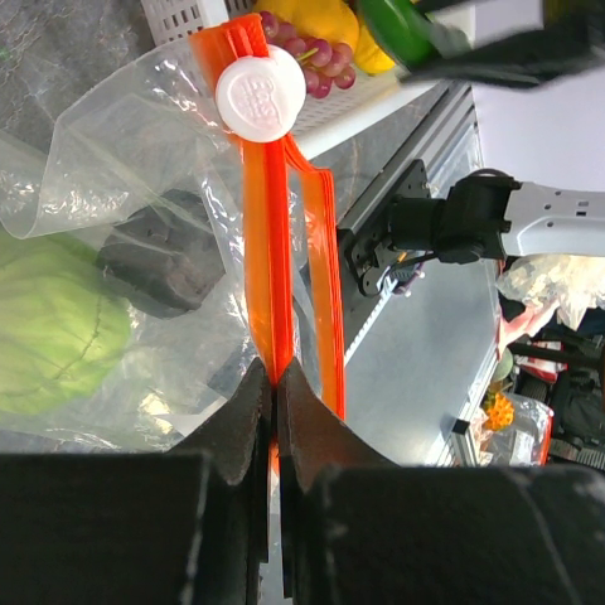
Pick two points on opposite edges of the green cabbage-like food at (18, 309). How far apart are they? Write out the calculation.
True size ≈ 10.0 cm
Endpoints: (18, 240), (18, 412)
Size in the image = 412 - 240 = 172 px
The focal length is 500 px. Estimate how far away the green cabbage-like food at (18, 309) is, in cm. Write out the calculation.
Distance from the camera = focal length · true size / size in the image = 500 · 10.0 / 172 = 29.1 cm
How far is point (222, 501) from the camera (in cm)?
4.3
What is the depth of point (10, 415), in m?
0.28
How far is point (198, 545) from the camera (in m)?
0.03
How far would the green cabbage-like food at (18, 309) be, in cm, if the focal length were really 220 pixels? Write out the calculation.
Distance from the camera = focal length · true size / size in the image = 220 · 10.0 / 172 = 12.8 cm
